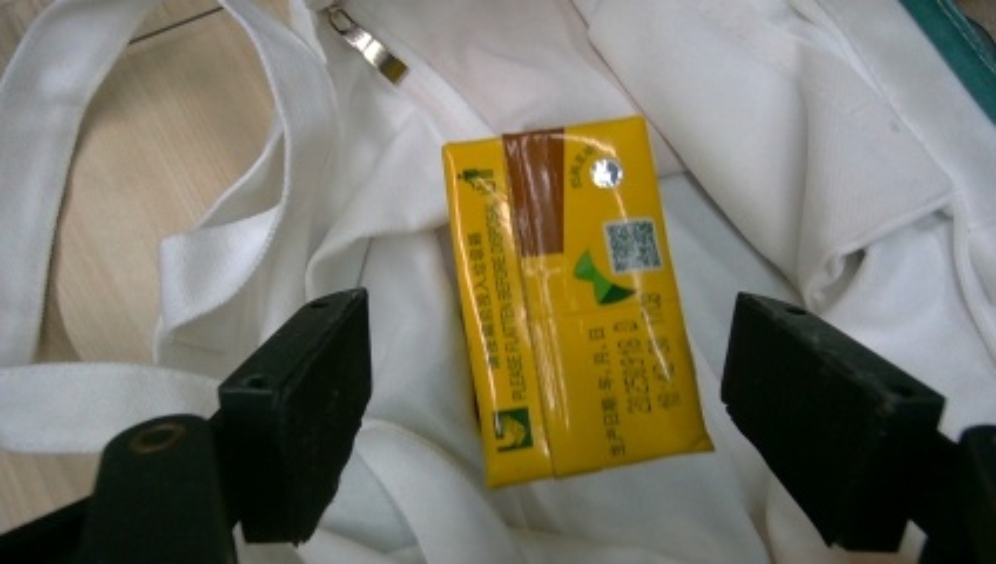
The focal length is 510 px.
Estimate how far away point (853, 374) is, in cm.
6.7
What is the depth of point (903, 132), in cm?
16.0
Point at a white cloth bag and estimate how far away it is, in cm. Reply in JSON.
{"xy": [842, 168], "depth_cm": 16.3}
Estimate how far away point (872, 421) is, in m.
0.063
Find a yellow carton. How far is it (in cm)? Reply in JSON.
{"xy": [583, 367], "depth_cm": 8.9}
